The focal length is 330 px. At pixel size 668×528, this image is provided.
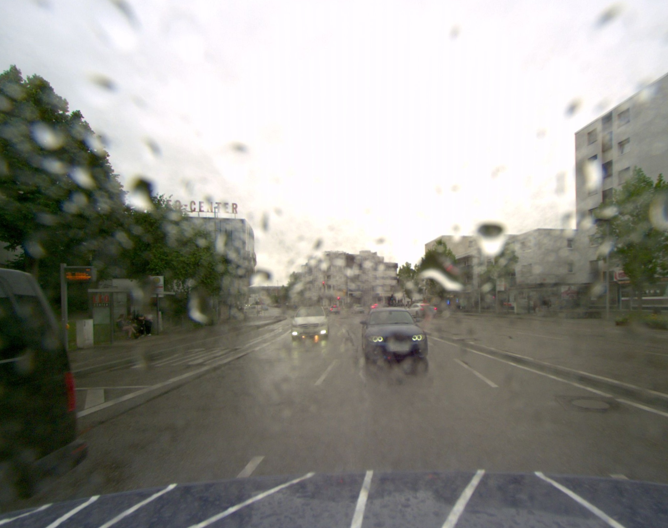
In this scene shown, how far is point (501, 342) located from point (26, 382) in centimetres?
1241

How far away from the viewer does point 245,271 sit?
1586 inches

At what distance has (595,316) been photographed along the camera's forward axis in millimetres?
21657

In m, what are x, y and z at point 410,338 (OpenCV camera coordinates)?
(2.16, 2.06, 8.71)

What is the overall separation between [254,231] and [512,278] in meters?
33.6

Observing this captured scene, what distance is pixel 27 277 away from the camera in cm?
2286

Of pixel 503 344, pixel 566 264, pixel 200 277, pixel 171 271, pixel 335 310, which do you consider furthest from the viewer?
pixel 335 310

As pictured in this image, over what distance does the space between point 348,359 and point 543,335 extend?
900 cm

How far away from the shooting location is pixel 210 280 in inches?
997

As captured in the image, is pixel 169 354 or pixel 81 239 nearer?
pixel 169 354

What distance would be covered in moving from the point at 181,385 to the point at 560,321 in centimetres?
2101

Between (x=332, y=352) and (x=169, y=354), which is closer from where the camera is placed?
(x=332, y=352)

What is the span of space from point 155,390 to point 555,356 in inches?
394

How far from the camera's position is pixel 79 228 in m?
23.5

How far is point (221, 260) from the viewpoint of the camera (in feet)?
86.2

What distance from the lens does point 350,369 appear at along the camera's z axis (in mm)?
8196

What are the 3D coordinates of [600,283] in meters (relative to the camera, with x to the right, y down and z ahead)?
(26.87, 1.93, 30.14)

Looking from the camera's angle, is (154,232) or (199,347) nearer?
(199,347)

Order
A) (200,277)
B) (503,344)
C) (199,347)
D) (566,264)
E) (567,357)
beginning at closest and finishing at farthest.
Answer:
(567,357) → (503,344) → (199,347) → (200,277) → (566,264)

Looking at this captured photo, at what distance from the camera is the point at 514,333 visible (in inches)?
556

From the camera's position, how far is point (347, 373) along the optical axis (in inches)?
310

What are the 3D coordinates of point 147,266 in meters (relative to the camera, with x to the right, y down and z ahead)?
(-14.74, 0.40, 28.64)

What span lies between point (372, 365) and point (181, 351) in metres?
8.71
